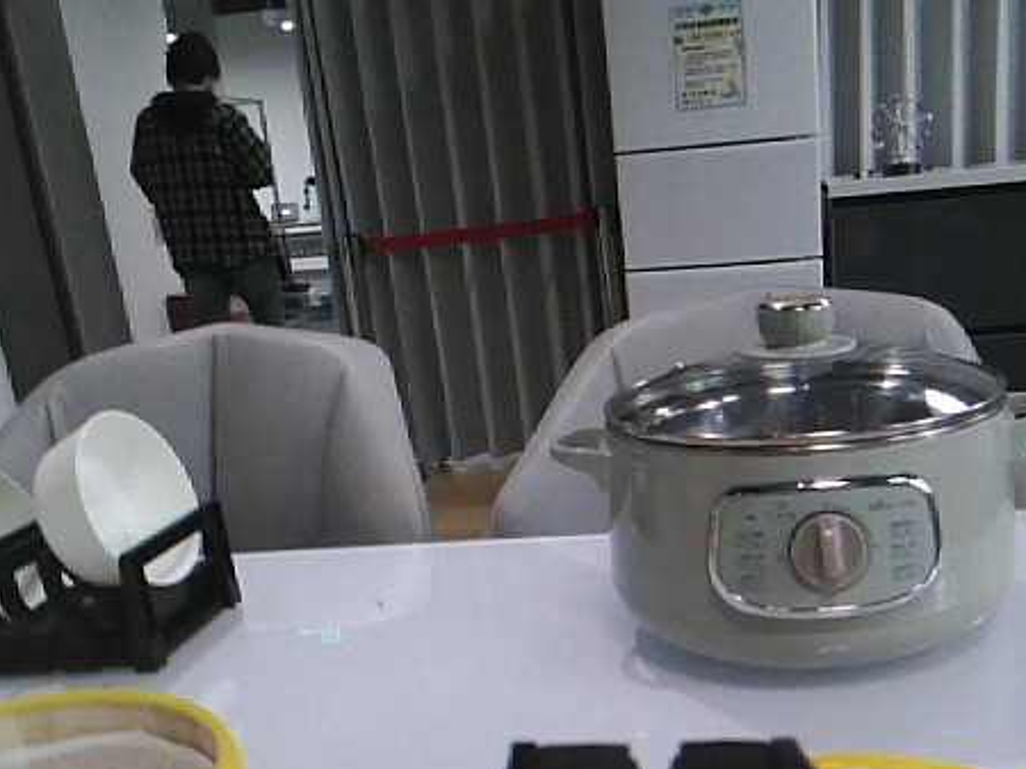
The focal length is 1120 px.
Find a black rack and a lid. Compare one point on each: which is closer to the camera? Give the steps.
Black rack: at (135, 621), depth ≈ 71.1 cm
Lid: at (799, 405), depth ≈ 64.4 cm
Compare the depths: 64.4 < 71.1
Answer: lid
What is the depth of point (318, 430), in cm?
104.4
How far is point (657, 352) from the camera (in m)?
1.054
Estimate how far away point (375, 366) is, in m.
1.054
